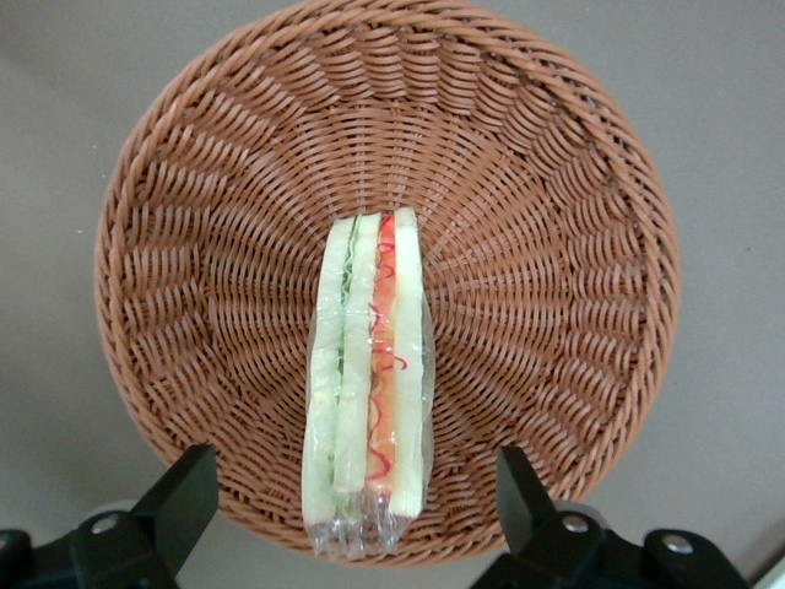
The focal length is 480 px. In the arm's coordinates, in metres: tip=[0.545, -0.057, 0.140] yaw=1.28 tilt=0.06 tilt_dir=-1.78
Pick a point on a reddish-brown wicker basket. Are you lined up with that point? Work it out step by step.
Reddish-brown wicker basket: at (552, 246)
Where the gripper would land: (369, 420)
Error right in the picture ≈ 0.095 m
Error up in the picture ≈ 0.064 m
Picture right, in the arm's axes = (cos(yaw), sin(yaw)) = (cos(1.28), sin(1.28)) = (0.287, 0.958)
Picture up, in the arm's axes = (-sin(yaw), cos(yaw)) = (-0.958, 0.287)
Move = error right × picture right + error up × picture up = 0.095 × (0.287, 0.958) + 0.064 × (-0.958, 0.287) = (-0.034, 0.109) m
Goal = tip + move = (0.545, -0.057) + (-0.034, 0.109) = (0.511, 0.052) m
Length of the move = √((-0.034)² + 0.109²) = 0.114 m
Lined up (within 0.02 m)? 0.114 ≥ 0.02, so no
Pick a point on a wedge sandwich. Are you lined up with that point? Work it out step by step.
Wedge sandwich: at (369, 369)
Where the gripper would land: (369, 420)
Error right in the picture ≈ -0.001 m
Error up in the picture ≈ 0.016 m
Picture right, in the arm's axes = (cos(yaw), sin(yaw)) = (cos(1.28), sin(1.28)) = (0.287, 0.958)
Picture up, in the arm's axes = (-sin(yaw), cos(yaw)) = (-0.958, 0.287)
Move = error right × picture right + error up × picture up = -0.001 × (0.287, 0.958) + 0.016 × (-0.958, 0.287) = (-0.016, 0.004) m
Goal = tip + move = (0.545, -0.057) + (-0.016, 0.004) = (0.529, -0.053) m
Length of the move = √((-0.016)² + 0.004²) = 0.016 m
Lined up (within 0.02 m)? 0.016 < 0.02, so yes
